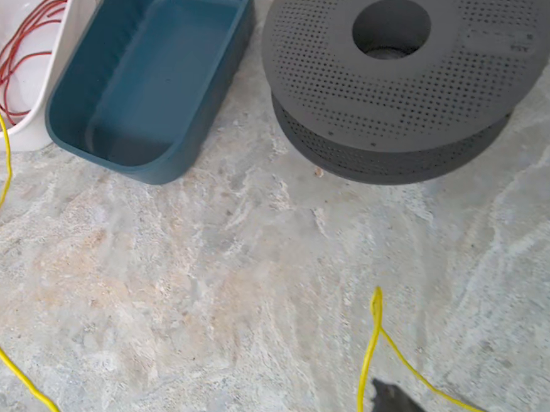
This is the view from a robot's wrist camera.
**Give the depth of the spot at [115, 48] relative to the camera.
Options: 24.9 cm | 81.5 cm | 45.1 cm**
45.1 cm

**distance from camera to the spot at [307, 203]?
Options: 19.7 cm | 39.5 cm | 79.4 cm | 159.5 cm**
39.5 cm

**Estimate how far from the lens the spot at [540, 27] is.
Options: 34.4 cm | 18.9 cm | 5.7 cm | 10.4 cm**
34.4 cm

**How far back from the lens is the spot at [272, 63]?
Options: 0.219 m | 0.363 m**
0.363 m

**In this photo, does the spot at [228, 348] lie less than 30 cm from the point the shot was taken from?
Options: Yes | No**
No

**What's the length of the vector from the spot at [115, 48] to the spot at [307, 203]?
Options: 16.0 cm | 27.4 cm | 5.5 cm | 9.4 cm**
27.4 cm

